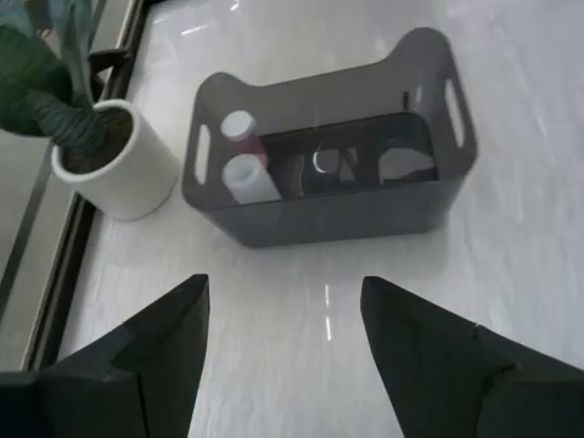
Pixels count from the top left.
Which direction and how far sideways to align the fingertips with the white cap at x=239, y=123, in centimeters?
Left 2.1cm
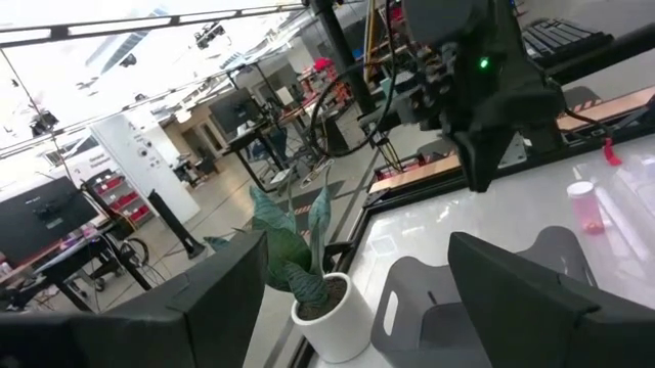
Which direction and how far sideways to align the fingertips with the white cap at x=580, y=188, in centimeters?
Right 28.9cm
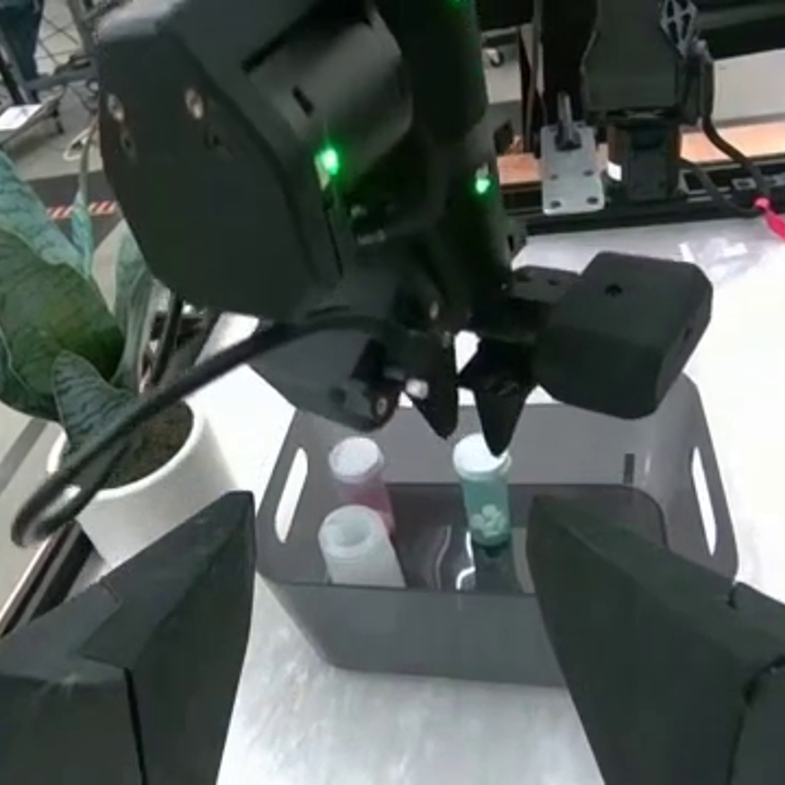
Which direction and how far sideways to align the fingertips with the white cap at x=478, y=465, in centimeters?
Right 6.1cm
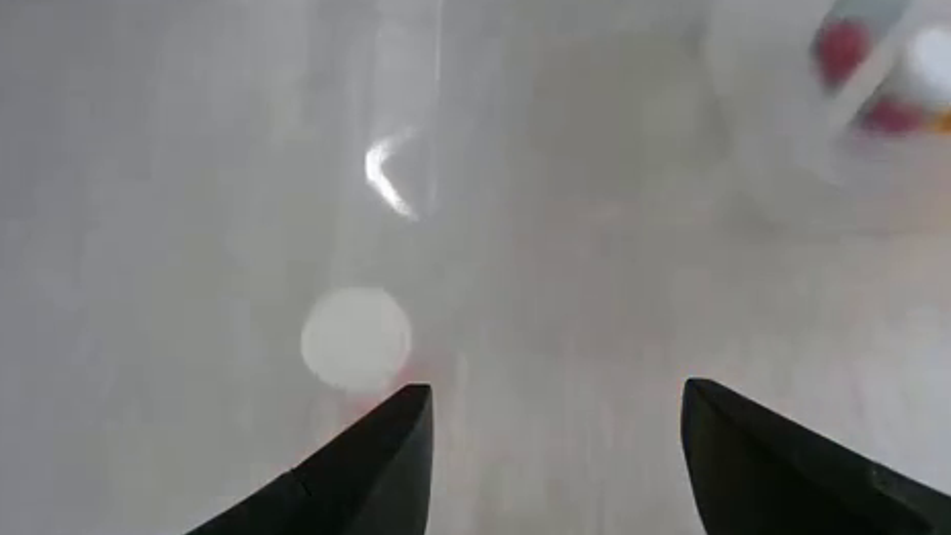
Which direction and how far sideways to align the fingertips with the cap at x=943, y=68, in centimeters?
Right 12.3cm
